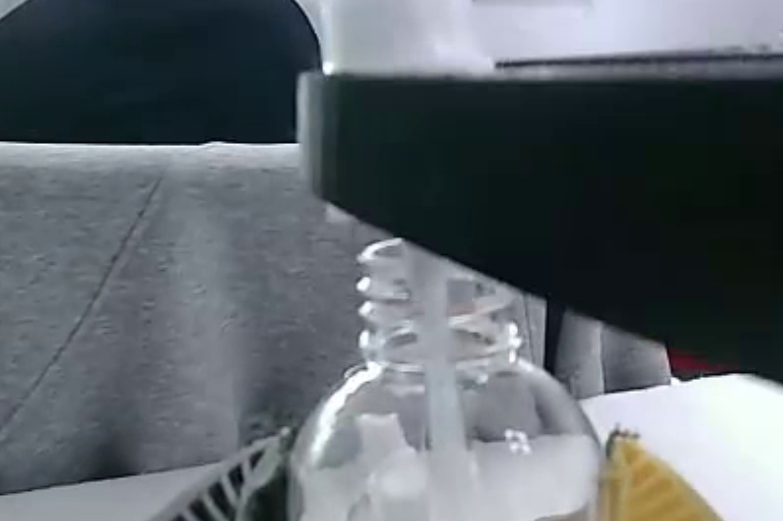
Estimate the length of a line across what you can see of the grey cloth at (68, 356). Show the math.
Real span: about 19.3 cm
Edge pixels: (68, 146), (68, 482)
Span in the image = 482 - 146 = 336 px
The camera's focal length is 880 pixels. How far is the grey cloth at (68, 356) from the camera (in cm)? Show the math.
Distance from the camera = focal length * real span / span in the image = 880 * 19.3 / 336 = 50.5 cm
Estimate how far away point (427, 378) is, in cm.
11.3
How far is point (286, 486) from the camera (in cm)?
11.5
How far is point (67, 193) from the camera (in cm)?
45.5
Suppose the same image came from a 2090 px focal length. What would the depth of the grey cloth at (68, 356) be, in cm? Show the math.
Distance from the camera = focal length * real span / span in the image = 2090 * 19.3 / 336 = 120.1 cm
